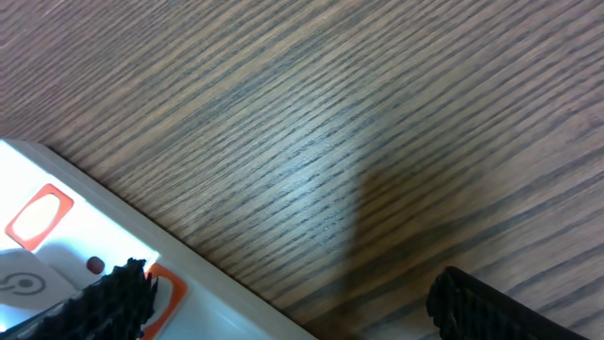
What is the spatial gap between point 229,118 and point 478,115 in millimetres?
97

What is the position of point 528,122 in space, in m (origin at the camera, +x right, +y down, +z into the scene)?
(0.083, -0.017, 0.110)

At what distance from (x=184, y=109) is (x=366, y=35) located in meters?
0.083

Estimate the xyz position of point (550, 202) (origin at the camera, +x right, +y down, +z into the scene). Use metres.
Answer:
(0.089, 0.012, 0.107)

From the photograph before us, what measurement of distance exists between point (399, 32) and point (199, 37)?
0.085m

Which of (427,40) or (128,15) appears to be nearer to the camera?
(427,40)

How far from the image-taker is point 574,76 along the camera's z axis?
109mm

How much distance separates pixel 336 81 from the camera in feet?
0.405

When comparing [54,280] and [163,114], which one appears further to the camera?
[163,114]

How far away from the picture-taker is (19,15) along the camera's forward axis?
15.4cm

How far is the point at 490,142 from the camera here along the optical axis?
0.112 metres

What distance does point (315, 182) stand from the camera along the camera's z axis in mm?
122

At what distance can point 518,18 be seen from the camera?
11.3 cm

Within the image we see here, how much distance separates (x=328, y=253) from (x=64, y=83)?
0.483 ft

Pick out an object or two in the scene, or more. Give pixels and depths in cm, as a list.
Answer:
- socket [65,240]: 10.8 cm

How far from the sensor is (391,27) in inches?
4.77

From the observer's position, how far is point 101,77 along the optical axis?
14.3cm

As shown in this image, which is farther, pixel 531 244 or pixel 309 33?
pixel 309 33
